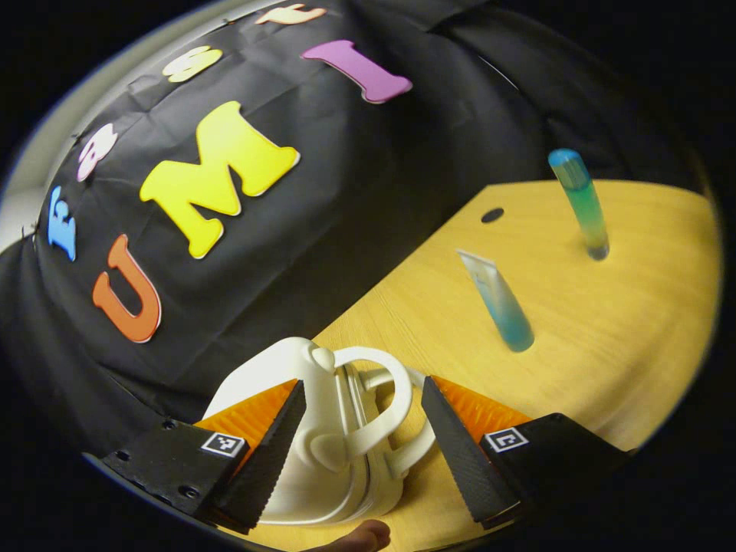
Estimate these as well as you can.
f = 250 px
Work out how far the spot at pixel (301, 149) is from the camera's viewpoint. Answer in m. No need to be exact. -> 0.42
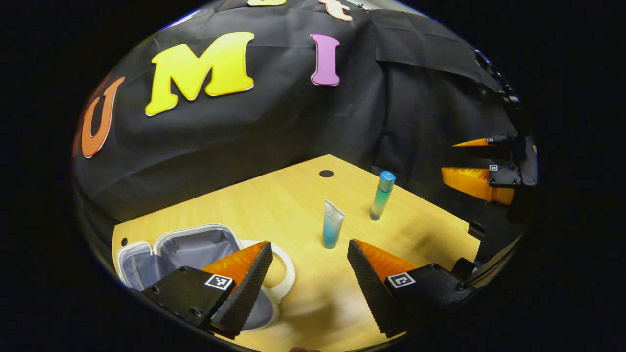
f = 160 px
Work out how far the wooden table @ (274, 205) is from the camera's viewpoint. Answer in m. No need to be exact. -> 0.40
